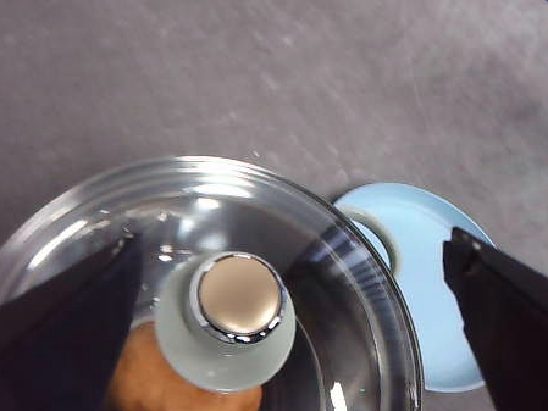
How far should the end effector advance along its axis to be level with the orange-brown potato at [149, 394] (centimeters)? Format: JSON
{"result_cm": 11.3}
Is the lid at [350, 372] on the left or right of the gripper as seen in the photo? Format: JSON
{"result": "right"}
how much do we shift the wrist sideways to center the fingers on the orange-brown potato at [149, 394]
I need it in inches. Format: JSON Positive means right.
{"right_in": -3.0}
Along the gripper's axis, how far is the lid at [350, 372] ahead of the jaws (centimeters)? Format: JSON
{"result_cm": 16.9}
